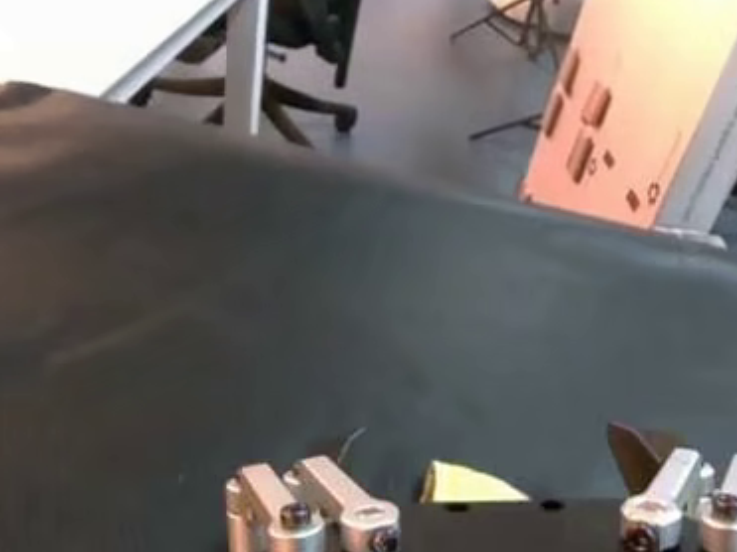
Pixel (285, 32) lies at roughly 1.6m from the camera.
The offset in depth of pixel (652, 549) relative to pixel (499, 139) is -2.1m.
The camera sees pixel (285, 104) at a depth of 2.0m.
